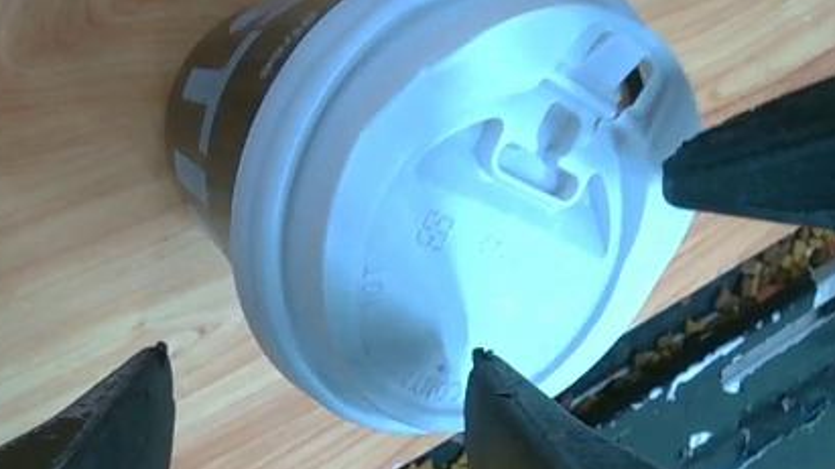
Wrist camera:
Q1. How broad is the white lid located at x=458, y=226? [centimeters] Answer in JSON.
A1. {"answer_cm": 8}

